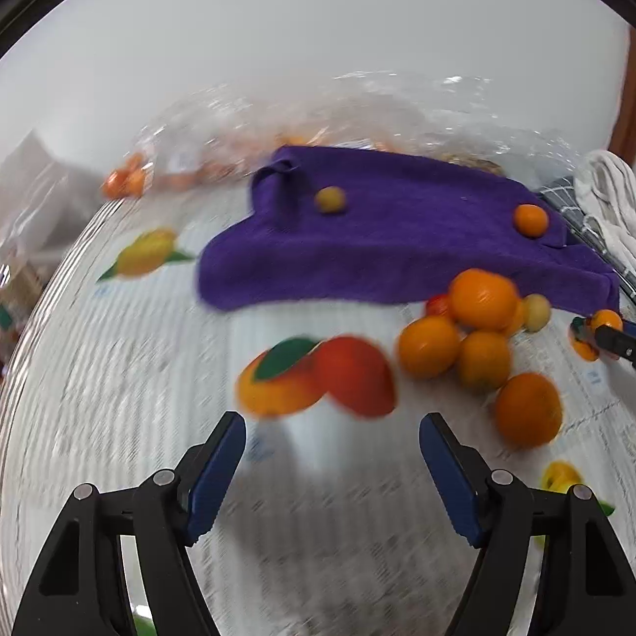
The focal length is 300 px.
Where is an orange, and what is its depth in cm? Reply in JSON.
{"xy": [527, 410], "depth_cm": 12.1}
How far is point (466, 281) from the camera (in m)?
0.148
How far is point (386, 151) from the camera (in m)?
0.315
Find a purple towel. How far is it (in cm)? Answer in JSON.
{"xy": [420, 220], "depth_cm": 26.2}
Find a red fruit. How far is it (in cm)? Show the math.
Pixel: (349, 366)
Edge pixels: (321, 387), (390, 367)
Apparent size = √((390 − 321)² + (387 − 367)²) = 72 px
Real size ≈ 3.9 cm
Distance = focal length × real size ÷ apparent size = 300 × 3.9 ÷ 72 = 16.2 cm
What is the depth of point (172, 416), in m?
0.133
